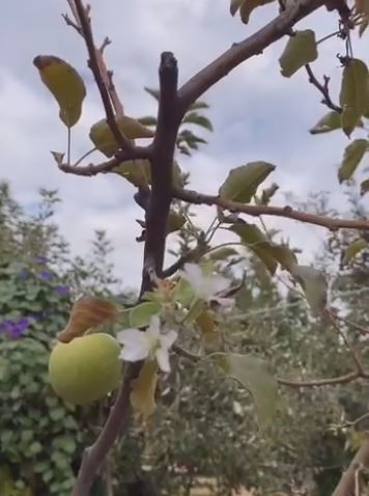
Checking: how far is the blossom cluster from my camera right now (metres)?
1.027m
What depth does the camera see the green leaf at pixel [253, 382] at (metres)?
1.096m
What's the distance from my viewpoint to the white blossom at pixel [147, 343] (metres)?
1.016m
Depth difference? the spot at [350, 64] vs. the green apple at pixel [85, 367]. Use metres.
0.217m
